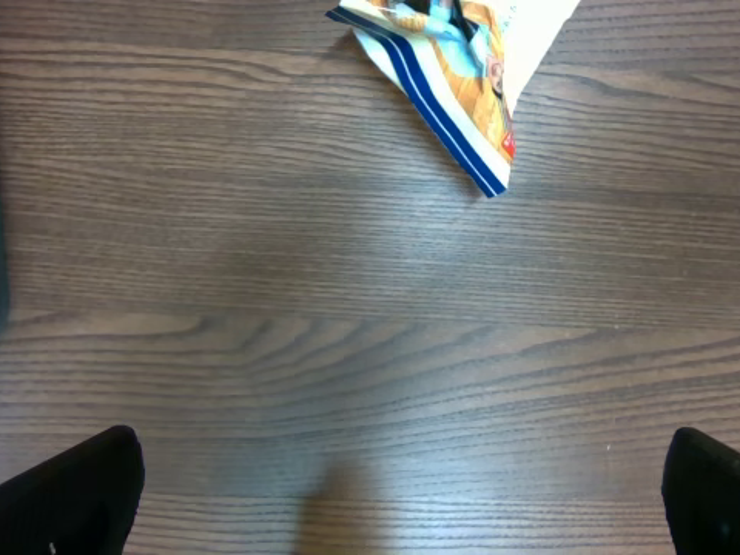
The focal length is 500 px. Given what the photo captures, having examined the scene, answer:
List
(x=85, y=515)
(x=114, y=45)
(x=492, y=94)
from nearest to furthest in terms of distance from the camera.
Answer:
(x=85, y=515) → (x=492, y=94) → (x=114, y=45)

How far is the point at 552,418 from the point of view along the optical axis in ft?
1.07

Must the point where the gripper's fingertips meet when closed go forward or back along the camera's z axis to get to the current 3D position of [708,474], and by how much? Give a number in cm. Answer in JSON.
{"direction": "back", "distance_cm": 2.0}

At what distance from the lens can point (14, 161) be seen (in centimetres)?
31.1

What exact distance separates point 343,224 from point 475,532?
22.7cm

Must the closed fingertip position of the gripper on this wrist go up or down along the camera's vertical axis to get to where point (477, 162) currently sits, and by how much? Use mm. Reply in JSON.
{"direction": "up", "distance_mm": 96}

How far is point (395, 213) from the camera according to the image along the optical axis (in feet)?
1.02

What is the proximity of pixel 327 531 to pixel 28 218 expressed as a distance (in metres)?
0.28

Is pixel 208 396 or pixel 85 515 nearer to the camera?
pixel 85 515

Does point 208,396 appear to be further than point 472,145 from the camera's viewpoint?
Yes

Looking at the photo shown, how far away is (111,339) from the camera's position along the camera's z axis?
32.3cm

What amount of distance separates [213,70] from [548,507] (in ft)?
1.17

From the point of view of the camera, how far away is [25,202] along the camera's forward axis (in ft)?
1.03

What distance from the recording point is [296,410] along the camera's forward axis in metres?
0.33

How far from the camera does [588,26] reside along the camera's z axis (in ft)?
0.98

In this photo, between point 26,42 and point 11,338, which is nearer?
point 26,42

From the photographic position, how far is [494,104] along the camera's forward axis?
9.95 inches

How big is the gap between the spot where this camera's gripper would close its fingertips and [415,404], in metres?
0.24

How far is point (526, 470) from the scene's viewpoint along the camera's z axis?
332 mm

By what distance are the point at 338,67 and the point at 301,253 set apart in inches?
4.52

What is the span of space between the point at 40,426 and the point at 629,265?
394 millimetres

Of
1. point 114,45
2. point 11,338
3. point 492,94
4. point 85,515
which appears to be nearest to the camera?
point 85,515

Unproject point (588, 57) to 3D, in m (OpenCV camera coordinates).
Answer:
(0.134, -0.135, 0.299)

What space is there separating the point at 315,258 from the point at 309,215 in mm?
27

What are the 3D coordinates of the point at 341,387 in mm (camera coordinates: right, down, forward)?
(-18, 71, 326)

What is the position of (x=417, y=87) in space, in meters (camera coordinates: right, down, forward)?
(0.024, -0.096, 0.252)

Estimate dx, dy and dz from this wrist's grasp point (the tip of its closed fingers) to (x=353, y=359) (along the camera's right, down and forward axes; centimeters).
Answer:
(-1.4, 1.9, 22.8)
